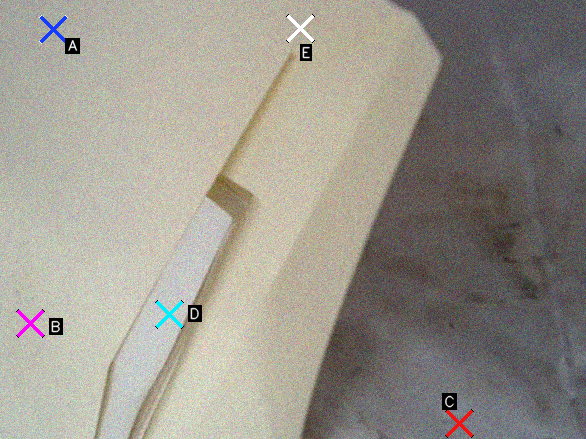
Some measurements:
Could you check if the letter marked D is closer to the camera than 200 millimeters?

yes

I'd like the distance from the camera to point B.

156 millimeters

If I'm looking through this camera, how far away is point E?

111 millimeters

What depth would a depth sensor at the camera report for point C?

123 millimeters

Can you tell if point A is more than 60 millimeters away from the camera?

yes

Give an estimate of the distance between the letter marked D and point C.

90 millimeters

